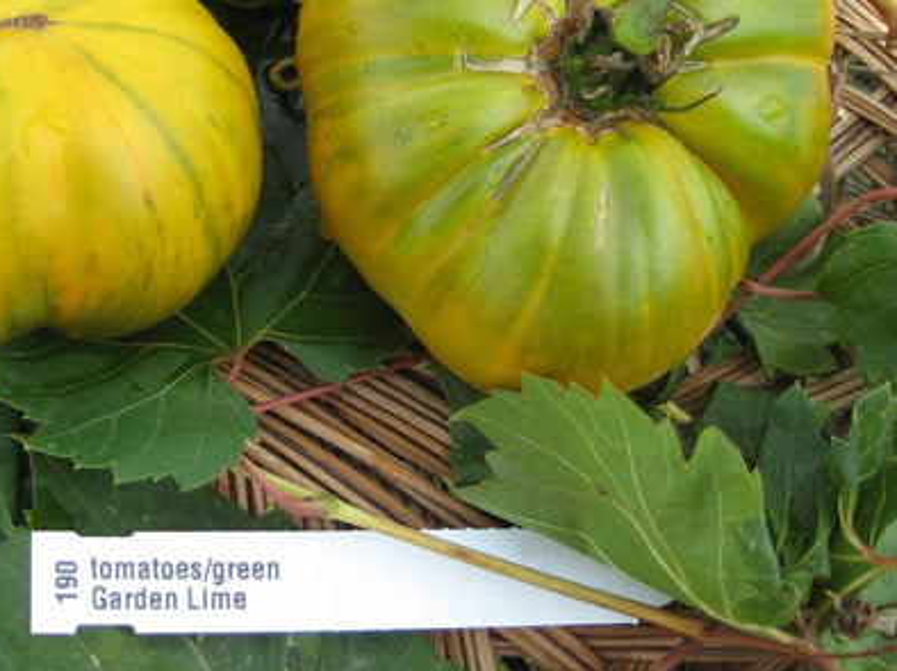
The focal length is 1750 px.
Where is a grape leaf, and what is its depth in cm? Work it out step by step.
Pixel: (636, 496)
Endpoints: (472, 406), (800, 597)
Apparent span = √((800 − 472)² + (597 − 406)²) = 380 px
True span ≈ 6.9 cm
Distance from the camera = focal length × true span ÷ apparent span = 1750 × 6.9 ÷ 380 = 31.8 cm
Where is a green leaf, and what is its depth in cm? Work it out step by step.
Pixel: (185, 353)
Endpoints: (30, 440), (363, 285)
Apparent span = √((363 − 30)² + (440 − 285)²) = 367 px
True span ≈ 7.3 cm
Distance from the camera = focal length × true span ÷ apparent span = 1750 × 7.3 ÷ 367 = 34.8 cm
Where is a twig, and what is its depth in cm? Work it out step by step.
Pixel: (490, 562)
Endpoints: (240, 462), (791, 644)
Apparent span = √((791 − 240)² + (644 − 462)²) = 580 px
True span ≈ 11.1 cm
Distance from the camera = focal length × true span ÷ apparent span = 1750 × 11.1 ÷ 580 = 33.5 cm
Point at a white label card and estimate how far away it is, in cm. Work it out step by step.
Pixel: (303, 583)
Endpoints: (35, 583), (668, 601)
Apparent span = √((668 − 35)² + (601 − 583)²) = 633 px
True span ≈ 12.3 cm
Distance from the camera = focal length × true span ÷ apparent span = 1750 × 12.3 ÷ 633 = 34.0 cm
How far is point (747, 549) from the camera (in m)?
0.313
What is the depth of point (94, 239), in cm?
31.3
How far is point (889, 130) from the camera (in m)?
0.400
